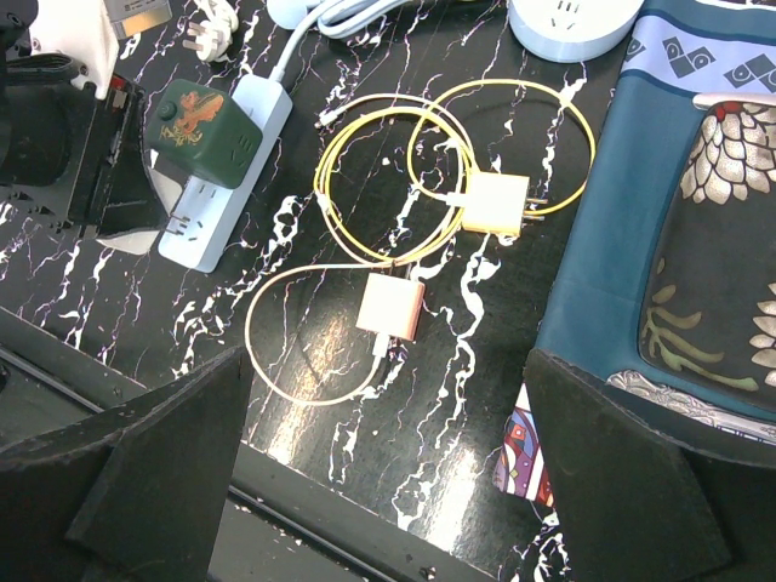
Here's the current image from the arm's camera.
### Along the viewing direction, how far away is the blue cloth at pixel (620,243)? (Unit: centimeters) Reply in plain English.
The blue cloth at pixel (620,243) has a depth from the camera of 33.6 cm.

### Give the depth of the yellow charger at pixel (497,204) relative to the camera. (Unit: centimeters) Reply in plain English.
The distance between the lens and the yellow charger at pixel (497,204) is 34.0 cm.

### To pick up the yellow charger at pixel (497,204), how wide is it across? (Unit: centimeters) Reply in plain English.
Width-wise, the yellow charger at pixel (497,204) comes in at 4.3 cm.

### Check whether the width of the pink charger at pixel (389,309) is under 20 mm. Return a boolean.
false

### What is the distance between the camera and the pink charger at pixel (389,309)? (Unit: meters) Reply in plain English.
The pink charger at pixel (389,309) sits 0.346 m from the camera.

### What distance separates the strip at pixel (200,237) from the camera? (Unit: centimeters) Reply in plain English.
Seen from the camera, the strip at pixel (200,237) lies at a depth of 39.0 cm.

